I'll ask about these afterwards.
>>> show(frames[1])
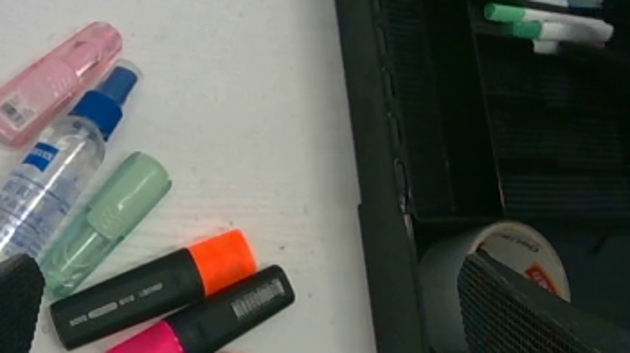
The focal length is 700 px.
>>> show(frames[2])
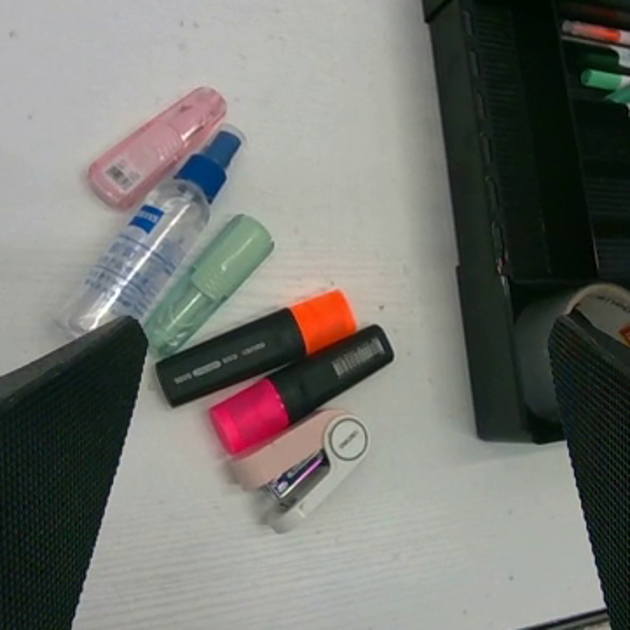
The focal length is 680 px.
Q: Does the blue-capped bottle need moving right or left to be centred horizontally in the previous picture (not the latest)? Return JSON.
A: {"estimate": "right"}
